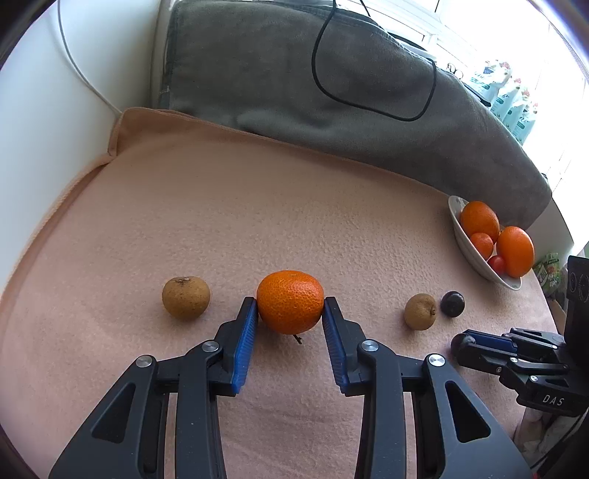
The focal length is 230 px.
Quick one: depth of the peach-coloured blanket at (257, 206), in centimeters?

The depth is 19 centimeters.

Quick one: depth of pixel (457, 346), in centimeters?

The depth is 13 centimeters.

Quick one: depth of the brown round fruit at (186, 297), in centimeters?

The depth is 11 centimeters.

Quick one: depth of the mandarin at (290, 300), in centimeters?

The depth is 11 centimeters.

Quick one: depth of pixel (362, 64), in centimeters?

The depth is 18 centimeters.

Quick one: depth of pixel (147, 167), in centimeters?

The depth is 19 centimeters.

